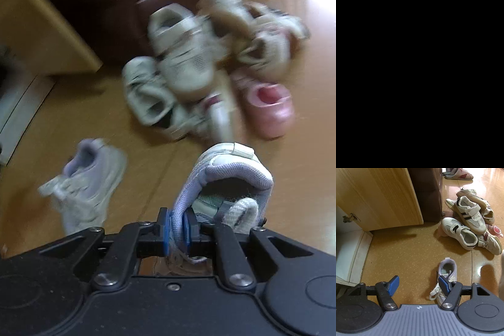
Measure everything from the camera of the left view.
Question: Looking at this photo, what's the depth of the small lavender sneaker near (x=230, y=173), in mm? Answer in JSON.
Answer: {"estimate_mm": 117}

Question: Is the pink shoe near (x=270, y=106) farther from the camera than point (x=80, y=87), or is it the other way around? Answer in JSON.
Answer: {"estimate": "point (x=80, y=87)"}

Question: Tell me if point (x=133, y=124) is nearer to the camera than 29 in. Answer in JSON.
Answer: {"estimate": true}

